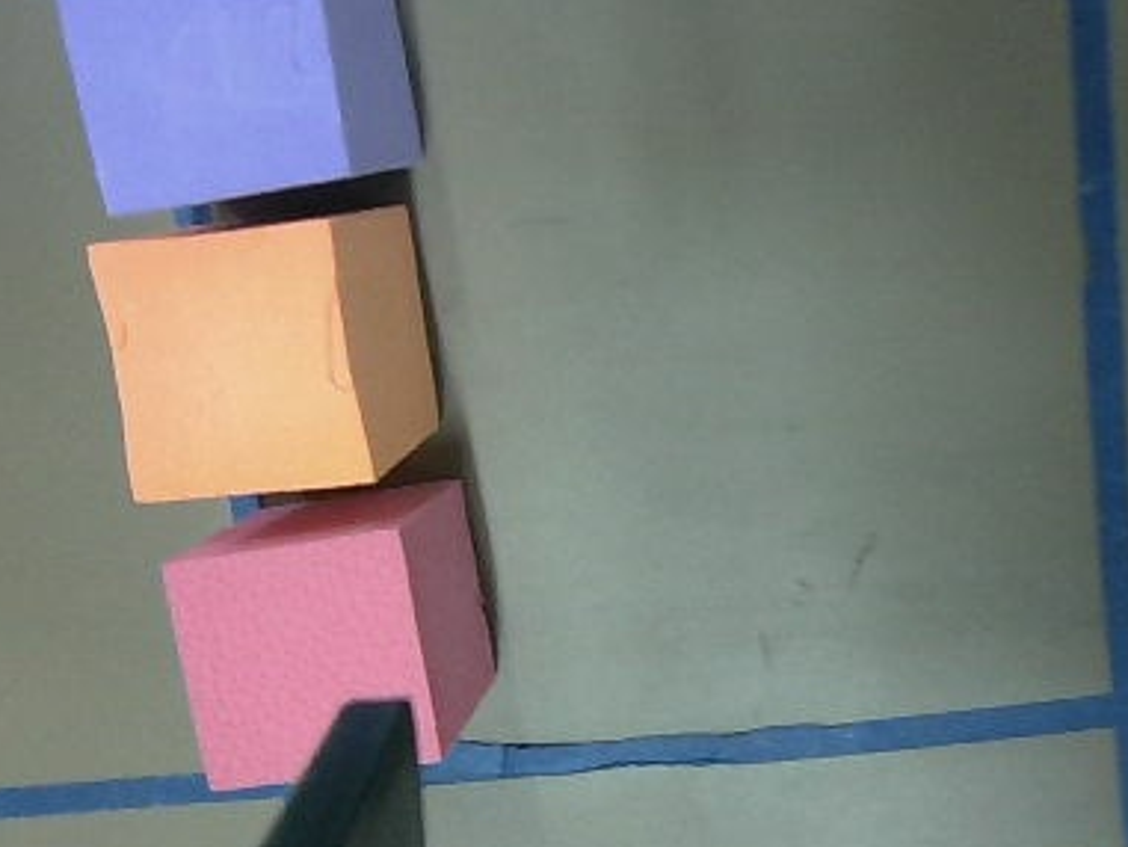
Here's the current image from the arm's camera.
[request] Determine the physical width of the cubes. (in millimeters) A rough figure will do.
[reply] 77
[request] Camera-to-cubes range? (in millimeters) A rough figure will do.
[reply] 320
